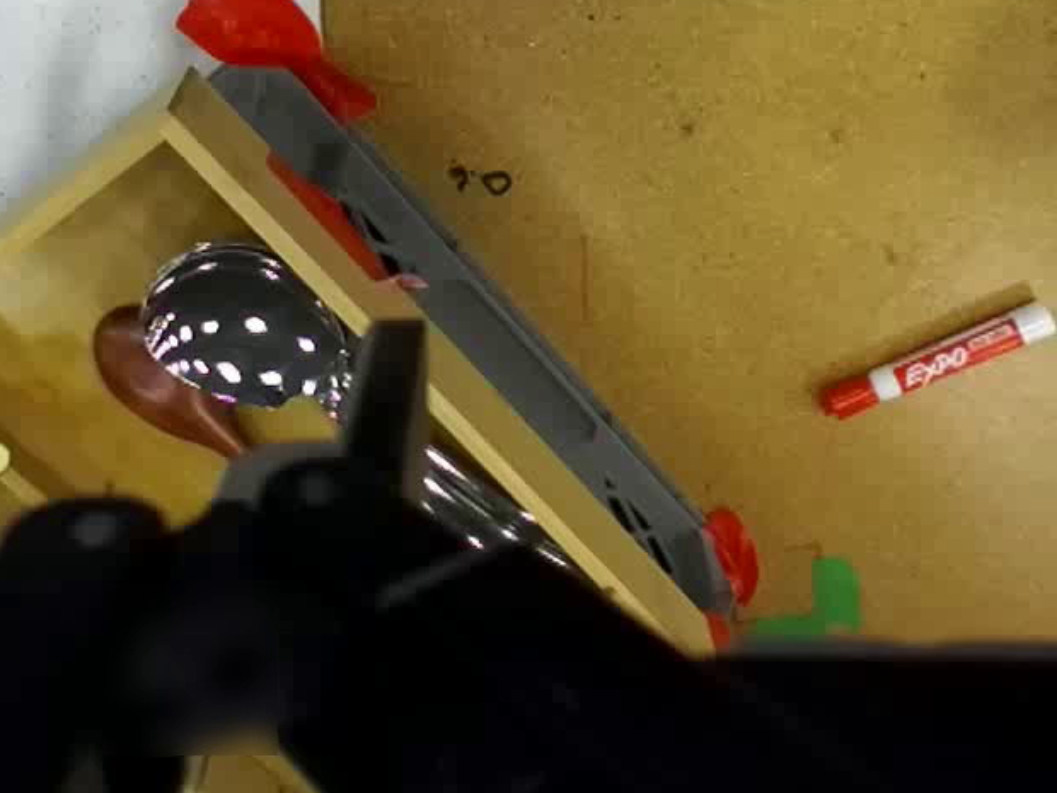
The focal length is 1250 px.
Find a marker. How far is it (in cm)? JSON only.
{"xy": [1020, 328], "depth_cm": 62.2}
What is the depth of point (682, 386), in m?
0.646
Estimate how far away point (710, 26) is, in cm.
56.0
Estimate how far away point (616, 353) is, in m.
0.636
